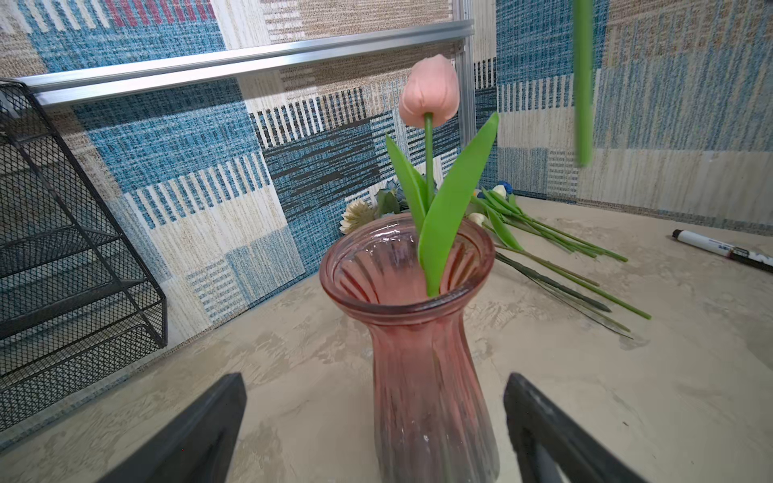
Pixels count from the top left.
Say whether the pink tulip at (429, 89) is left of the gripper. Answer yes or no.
no
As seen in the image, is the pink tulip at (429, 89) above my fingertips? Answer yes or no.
yes
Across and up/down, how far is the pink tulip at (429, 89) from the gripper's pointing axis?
3.2 centimetres to the right and 8.7 centimetres up
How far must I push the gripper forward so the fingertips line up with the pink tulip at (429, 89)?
11.2 centimetres
